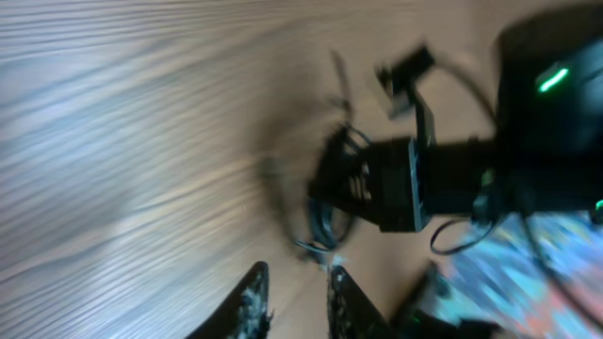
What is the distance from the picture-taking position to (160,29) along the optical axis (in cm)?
25.0

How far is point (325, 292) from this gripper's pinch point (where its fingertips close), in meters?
0.335

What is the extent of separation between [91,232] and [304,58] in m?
0.274

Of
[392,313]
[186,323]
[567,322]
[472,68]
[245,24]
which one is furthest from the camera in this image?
[567,322]

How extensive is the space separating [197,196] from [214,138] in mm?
55

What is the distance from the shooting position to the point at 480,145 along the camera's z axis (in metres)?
0.203

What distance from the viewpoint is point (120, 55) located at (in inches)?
9.08

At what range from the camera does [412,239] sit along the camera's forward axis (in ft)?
1.850

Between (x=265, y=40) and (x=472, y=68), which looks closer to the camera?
(x=265, y=40)

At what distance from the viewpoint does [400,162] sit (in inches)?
8.16

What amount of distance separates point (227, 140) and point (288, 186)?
93 mm

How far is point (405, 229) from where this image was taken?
20.8cm

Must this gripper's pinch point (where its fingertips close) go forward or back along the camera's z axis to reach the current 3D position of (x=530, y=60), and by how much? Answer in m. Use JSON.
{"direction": "forward", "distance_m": 0.049}

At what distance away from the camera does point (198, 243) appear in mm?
280

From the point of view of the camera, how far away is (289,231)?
1.169 feet

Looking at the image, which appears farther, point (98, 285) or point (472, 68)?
point (472, 68)

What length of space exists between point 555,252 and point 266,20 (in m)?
1.002

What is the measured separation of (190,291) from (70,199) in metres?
0.126

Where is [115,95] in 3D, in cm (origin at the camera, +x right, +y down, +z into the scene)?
(-14.2, -5.6, 23.0)

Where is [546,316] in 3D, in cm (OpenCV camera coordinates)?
(76.3, 45.9, 94.6)

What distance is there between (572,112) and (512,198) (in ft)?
0.205

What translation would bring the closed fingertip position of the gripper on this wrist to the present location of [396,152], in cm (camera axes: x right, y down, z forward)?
(6.5, -4.6, 11.4)

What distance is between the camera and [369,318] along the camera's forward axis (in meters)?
0.061

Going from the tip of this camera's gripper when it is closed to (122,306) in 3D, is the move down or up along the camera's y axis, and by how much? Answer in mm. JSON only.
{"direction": "down", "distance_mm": 74}

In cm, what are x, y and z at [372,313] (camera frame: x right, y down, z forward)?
(1.5, 3.0, 6.4)

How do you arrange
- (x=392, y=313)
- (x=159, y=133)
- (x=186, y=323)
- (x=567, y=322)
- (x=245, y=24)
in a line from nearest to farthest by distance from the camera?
(x=159, y=133), (x=186, y=323), (x=245, y=24), (x=392, y=313), (x=567, y=322)

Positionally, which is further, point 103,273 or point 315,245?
point 315,245
